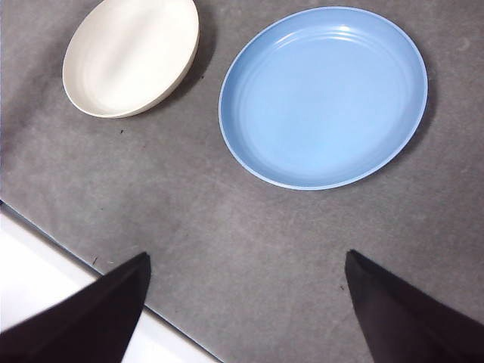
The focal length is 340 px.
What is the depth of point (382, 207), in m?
0.307
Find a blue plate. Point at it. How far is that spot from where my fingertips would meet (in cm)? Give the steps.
Where the fingertips would meet: at (250, 262), depth ≈ 12.3 cm
Blue plate: at (324, 95), depth ≈ 35.3 cm
Ahead = object depth - fingertip depth = 35.3 - 12.3 = 23.0 cm
Right of the fingertips ≈ 7.8 cm
Down from the fingertips ≈ -11.8 cm
Total distance = sqrt(ahead^2 + right^2 + down^2) = sqrt(23.0^2 + 7.8^2 + (-11.8)^2) = 27.0 cm
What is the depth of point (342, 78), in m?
0.352
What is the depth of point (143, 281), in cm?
11.4
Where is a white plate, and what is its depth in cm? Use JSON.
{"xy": [130, 57], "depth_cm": 45.7}
